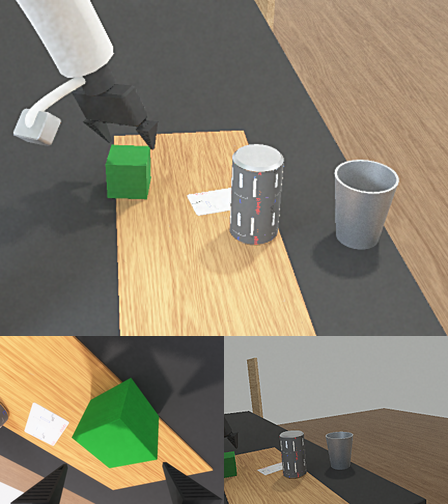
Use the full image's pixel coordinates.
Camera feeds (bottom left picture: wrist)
1. distance from camera to the cube at column 119, row 427?
The depth is 12.5 cm.
2. Does the spot at pixel column 169, row 362 sit beyond the 21 cm mark from the camera? Reply YES or NO.
NO
3. In the actual world, the cube at column 119, row 427 is how far from the card at column 45, row 424?
approx 16.2 cm
4. nearer the camera? the spot at pixel column 151, row 336 or the card at column 45, row 424
The closer one is the spot at pixel column 151, row 336.
5. The spot at pixel column 207, row 419 or the spot at pixel column 132, row 433, which one's closer?
The spot at pixel column 132, row 433 is closer.
6. Which has the larger depth value, the spot at pixel column 92, row 470 or the spot at pixel column 101, row 401?
Farther: the spot at pixel column 92, row 470
7. Is the camera more than 10 cm away from the spot at pixel column 192, row 473? Reply YES or NO.
YES
8. What's the spatial distance between the spot at pixel column 192, row 473 and the spot at pixel column 92, row 470?
18.1 cm
